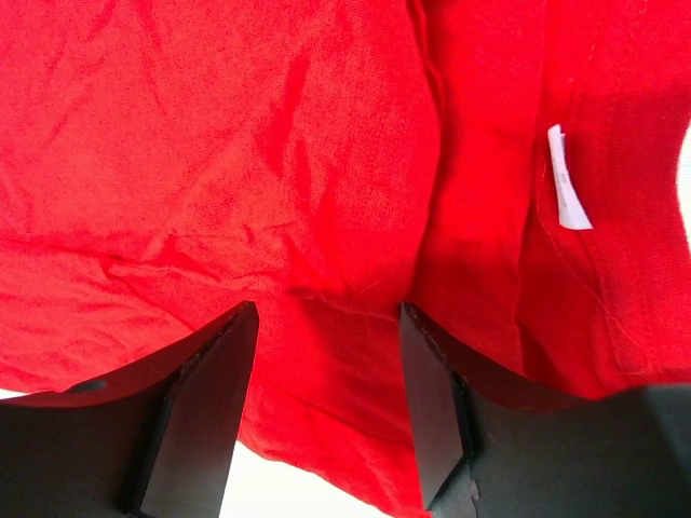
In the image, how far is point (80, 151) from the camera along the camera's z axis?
19.2 cm

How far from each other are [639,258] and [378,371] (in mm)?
100

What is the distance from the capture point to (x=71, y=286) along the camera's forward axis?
0.755 ft

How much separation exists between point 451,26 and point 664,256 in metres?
0.09

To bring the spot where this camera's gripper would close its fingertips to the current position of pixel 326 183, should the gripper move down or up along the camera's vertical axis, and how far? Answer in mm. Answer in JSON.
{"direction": "up", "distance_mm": 45}

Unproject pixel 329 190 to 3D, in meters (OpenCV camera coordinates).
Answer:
(-0.006, -0.027, 0.151)

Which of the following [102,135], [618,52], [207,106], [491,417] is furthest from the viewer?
[102,135]

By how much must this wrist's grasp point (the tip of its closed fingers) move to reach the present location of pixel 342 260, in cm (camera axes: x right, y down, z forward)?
(0.5, -1.8, 1.0)

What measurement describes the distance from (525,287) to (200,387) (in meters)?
0.10

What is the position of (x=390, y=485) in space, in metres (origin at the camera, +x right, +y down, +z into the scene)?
(0.019, 0.094, 0.179)

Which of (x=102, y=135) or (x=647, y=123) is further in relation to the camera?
(x=102, y=135)

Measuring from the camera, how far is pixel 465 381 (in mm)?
79

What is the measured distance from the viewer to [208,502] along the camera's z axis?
0.10 meters

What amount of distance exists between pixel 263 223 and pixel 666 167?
0.13m

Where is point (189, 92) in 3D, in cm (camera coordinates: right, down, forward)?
(-5.9, -6.6, 15.9)

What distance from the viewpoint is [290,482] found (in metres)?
0.23

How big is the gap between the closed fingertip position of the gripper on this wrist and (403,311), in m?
0.03

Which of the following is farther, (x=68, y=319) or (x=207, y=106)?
(x=68, y=319)

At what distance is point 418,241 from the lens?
14.5 centimetres

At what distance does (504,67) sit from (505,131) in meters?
0.02

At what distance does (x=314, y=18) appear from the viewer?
0.13 meters

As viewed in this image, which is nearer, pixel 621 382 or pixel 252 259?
pixel 621 382

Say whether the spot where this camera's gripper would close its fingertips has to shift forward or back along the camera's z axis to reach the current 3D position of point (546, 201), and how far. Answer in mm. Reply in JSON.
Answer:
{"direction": "back", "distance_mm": 26}

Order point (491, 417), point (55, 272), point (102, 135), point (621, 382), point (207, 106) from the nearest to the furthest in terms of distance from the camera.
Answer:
1. point (491, 417)
2. point (621, 382)
3. point (207, 106)
4. point (102, 135)
5. point (55, 272)

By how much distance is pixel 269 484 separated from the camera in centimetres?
23.7

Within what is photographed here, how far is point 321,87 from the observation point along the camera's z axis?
0.14m

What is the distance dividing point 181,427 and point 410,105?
10.6 centimetres
